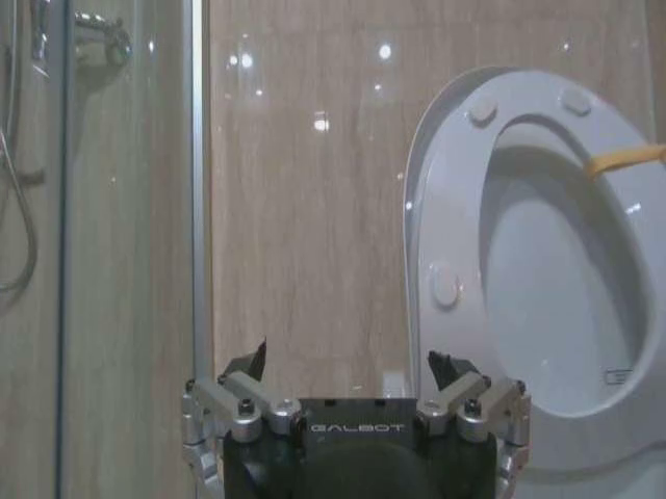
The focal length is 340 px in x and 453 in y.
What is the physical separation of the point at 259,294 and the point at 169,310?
18.5 centimetres

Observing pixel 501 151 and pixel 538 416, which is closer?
pixel 538 416

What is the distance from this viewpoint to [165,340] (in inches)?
26.73

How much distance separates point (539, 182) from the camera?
0.513 metres

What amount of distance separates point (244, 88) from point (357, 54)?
28.2cm

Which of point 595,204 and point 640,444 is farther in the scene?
point 595,204

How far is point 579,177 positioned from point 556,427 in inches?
11.05

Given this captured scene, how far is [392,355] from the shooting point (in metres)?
0.751

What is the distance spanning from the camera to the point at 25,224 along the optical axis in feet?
2.479

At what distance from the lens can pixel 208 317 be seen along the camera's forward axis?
0.726 m

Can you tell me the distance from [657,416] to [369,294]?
492 mm

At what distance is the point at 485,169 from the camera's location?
453mm

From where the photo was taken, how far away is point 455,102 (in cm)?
52.9

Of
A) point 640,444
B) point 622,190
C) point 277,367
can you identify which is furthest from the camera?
point 277,367

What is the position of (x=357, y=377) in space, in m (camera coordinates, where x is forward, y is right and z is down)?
(0.743, 0.052, 0.208)

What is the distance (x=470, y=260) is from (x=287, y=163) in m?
0.498

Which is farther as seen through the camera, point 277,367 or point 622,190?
point 277,367

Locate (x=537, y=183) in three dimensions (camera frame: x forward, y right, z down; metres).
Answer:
(0.513, 0.315, -0.081)

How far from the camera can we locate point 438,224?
43.5 cm

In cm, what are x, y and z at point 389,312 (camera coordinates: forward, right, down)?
(76.0, 12.6, 10.1)

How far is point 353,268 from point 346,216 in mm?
93

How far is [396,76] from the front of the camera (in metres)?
0.808

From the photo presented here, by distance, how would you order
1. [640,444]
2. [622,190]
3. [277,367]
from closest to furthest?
[640,444]
[622,190]
[277,367]
